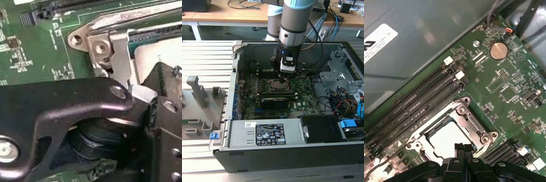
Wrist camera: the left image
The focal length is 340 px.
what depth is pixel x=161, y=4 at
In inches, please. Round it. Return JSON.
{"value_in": 7}
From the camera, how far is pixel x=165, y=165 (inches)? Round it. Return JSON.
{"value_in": 3}
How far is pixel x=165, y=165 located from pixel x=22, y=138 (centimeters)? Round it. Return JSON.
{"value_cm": 3}
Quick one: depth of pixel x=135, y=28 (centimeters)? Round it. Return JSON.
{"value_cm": 17}
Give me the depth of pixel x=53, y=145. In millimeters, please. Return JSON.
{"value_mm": 99}
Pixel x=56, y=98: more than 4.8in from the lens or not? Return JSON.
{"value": false}
